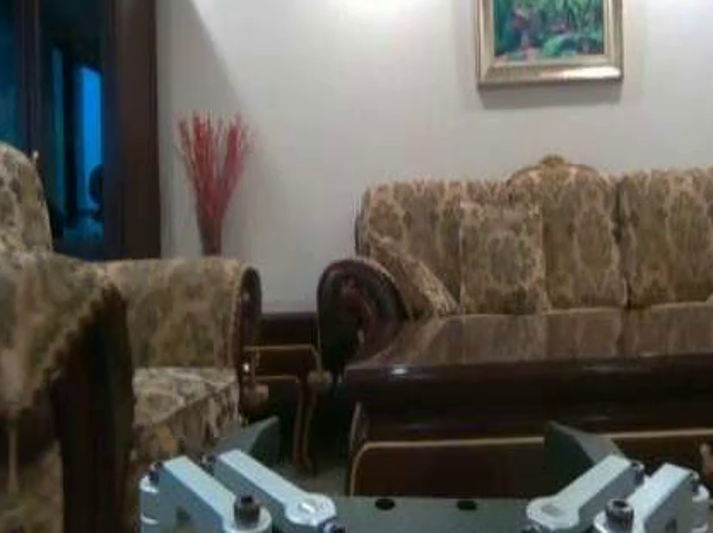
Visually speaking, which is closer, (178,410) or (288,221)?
(178,410)

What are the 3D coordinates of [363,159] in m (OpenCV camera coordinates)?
(0.041, -0.442, 3.009)

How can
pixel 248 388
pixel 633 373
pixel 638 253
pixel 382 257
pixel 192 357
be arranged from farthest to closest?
pixel 638 253 → pixel 382 257 → pixel 248 388 → pixel 192 357 → pixel 633 373

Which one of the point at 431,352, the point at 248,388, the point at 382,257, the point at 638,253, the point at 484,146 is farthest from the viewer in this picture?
the point at 484,146

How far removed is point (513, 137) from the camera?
2.937 meters

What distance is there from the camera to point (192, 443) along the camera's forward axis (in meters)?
1.146

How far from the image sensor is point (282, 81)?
10.014 ft

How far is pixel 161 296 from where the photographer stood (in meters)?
1.610

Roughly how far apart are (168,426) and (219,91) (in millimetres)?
2257

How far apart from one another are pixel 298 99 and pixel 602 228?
1660mm

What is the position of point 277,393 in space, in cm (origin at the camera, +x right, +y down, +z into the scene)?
(-30.1, 36.5, 216.9)

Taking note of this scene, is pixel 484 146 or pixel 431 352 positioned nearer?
pixel 431 352

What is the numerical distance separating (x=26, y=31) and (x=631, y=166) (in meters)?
3.131

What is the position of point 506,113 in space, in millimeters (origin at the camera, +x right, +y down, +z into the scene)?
(816, -626, 2941)

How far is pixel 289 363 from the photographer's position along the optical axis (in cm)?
217.5

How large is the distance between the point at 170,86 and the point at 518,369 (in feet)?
8.852

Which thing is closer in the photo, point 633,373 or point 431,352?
point 633,373

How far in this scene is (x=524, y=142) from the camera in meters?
2.932

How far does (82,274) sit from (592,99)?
2.769 m

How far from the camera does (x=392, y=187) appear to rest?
2.706 metres

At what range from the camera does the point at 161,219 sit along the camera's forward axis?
122.23 inches

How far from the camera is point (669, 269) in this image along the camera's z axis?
249.6 cm

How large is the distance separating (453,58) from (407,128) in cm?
38.1
